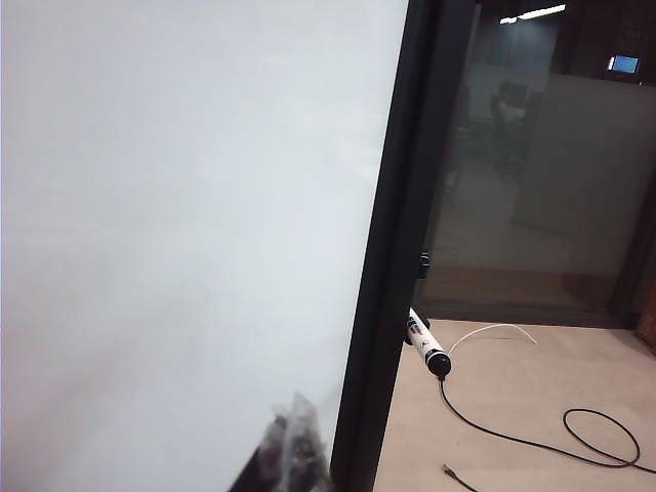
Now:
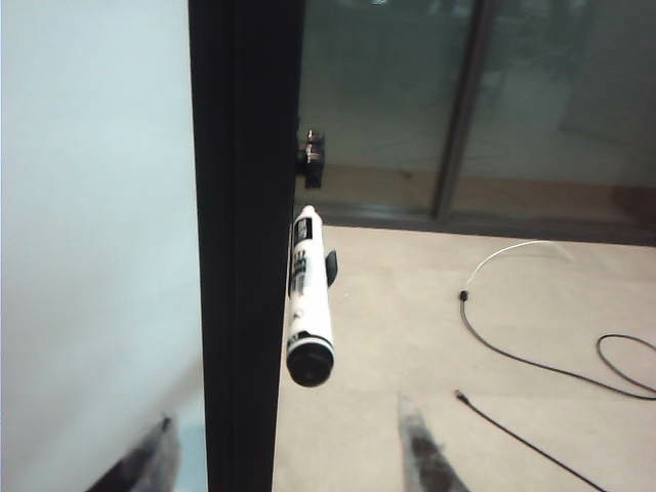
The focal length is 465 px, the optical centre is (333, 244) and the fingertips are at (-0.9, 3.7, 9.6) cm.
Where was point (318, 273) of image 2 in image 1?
[422, 325]
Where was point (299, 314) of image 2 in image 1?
[426, 342]
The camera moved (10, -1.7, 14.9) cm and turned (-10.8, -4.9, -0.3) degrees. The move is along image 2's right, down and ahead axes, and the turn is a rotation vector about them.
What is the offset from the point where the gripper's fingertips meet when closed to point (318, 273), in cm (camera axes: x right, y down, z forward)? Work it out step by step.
In image 1: (422, 325)
Lens distortion: small
With the camera's turn undone = (422, 325) rotated by (10.8, 4.9, 0.3) degrees = (462, 238)
Parallax in x = 462 - 318 = 144 px
Pixels from centre = 462 - 333 = 129 px
Depth = (focal length · move right - pixels from centre · move ahead) / parallax = (465 · 10 - 129 · 14.9) / 144 = (4650 - 1922.1) / 144 = 2727.9 / 144 = 18.9 cm
Right of the camera = (x - centre x) · depth / focal length = (318 - 333) · 18.9 / 465 = -0.6 cm
Down from the camera = (y - centre y) · depth / focal length = (273 - 244) · 18.9 / 465 = 1.2 cm
Offset = (right, down, depth) - fingertips = (-0.6, 1.2, 18.9) - (-0.9, 3.7, 9.6) = (0.3, -2.5, 9.3) cm
Would the fingertips close on that exact spot? no
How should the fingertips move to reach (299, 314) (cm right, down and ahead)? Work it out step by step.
In image 1: (426, 342)
Lens distortion: small
With the camera's turn undone = (426, 342) rotated by (10.8, 4.9, 0.3) degrees = (465, 255)
Parallax in x = 465 - 299 = 166 px
Pixels from centre = 465 - 333 = 132 px
Depth = (focal length · move right - pixels from centre · move ahead) / parallax = (465 · 10 - 132 · 14.9) / 166 = (4650 - 1966.8) / 166 = 2683.2 / 166 = 16.2 cm
Right of the camera = (x - centre x) · depth / focal length = (299 - 333) · 16.2 / 465 = -1.2 cm
Down from the camera = (y - centre y) · depth / focal length = (314 - 244) · 16.2 / 465 = 2.4 cm
Offset = (right, down, depth) - fingertips = (-1.2, 2.4, 16.2) - (-0.9, 3.7, 9.6) = (-0.3, -1.3, 6.6) cm
Would the fingertips close on that exact spot? no
